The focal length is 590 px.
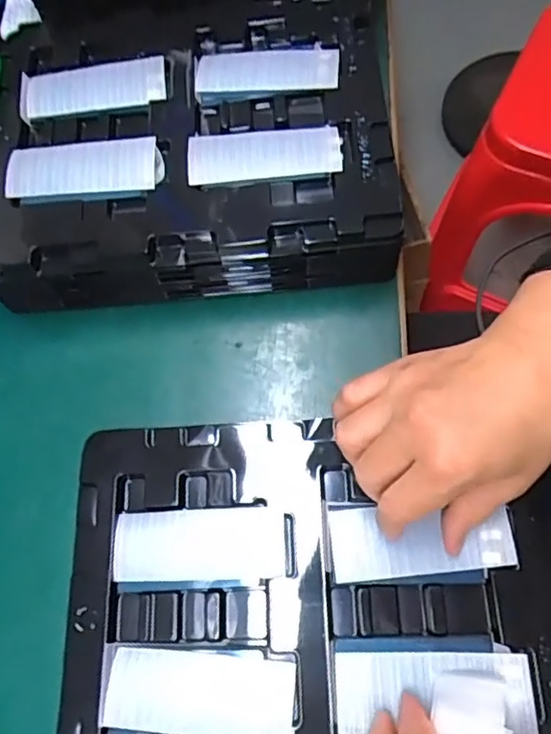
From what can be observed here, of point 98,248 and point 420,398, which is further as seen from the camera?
point 98,248

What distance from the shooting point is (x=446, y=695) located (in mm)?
287

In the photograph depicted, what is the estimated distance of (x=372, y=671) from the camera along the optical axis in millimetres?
314

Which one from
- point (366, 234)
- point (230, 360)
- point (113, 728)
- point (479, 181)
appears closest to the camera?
point (113, 728)

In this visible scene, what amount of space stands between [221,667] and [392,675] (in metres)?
0.09

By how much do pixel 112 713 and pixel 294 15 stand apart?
1.680 feet

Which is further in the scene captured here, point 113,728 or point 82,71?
point 82,71

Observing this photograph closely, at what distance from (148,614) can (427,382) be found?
20.3cm

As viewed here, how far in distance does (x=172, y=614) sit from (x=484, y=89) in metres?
1.31

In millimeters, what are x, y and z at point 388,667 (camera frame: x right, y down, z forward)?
(60, 160, 314)

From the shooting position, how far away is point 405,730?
0.27m

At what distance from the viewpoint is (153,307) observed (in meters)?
0.42

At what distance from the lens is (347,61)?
1.368 feet

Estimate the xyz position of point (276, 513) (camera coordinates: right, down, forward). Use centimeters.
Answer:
(0.1, 8.6, 34.5)

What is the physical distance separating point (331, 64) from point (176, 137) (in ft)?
0.40

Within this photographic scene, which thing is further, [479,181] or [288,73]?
[479,181]

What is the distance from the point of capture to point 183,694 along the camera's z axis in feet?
1.03

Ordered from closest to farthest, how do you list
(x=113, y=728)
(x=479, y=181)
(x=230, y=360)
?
(x=113, y=728) → (x=230, y=360) → (x=479, y=181)

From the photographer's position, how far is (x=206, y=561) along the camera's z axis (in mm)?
338

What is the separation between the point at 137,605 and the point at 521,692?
0.688ft

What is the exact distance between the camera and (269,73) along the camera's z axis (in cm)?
41.7

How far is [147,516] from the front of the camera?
1.148 feet

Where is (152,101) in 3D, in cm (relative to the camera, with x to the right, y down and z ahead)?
(-8.7, -18.7, 41.6)
